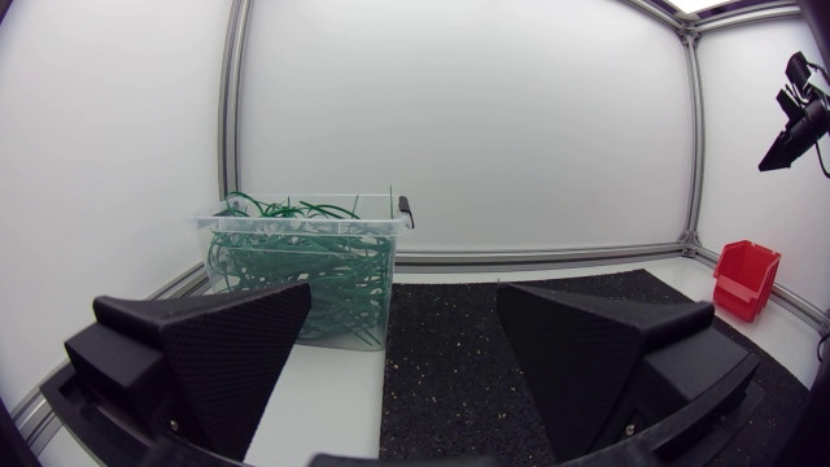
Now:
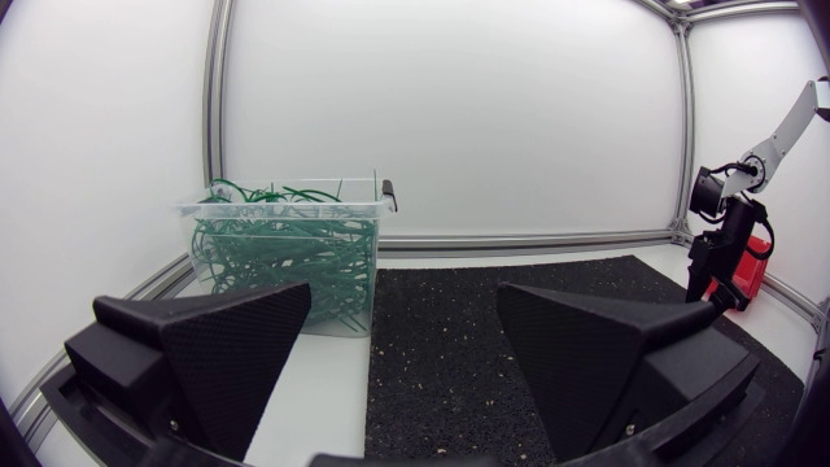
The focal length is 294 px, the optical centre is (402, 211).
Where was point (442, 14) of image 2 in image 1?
[456, 30]
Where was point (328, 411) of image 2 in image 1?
[342, 423]
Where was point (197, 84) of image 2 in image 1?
[213, 96]
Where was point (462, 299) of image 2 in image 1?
[475, 313]
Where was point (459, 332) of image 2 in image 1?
[473, 347]
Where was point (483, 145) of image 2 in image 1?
[496, 161]
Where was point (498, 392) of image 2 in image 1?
[510, 405]
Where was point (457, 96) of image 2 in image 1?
[471, 112]
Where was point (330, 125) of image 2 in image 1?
[345, 139]
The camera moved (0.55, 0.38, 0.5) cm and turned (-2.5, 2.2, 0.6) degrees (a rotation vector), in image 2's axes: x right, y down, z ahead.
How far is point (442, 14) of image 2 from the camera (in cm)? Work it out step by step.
Same point in image 1: (456, 30)
Lens distortion: too large to triangulate
Depth by eye ≈ 52.7 cm
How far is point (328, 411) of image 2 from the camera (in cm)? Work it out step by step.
Same point in image 1: (342, 423)
Lens distortion: too large to triangulate
Depth by eye ≈ 22.3 cm
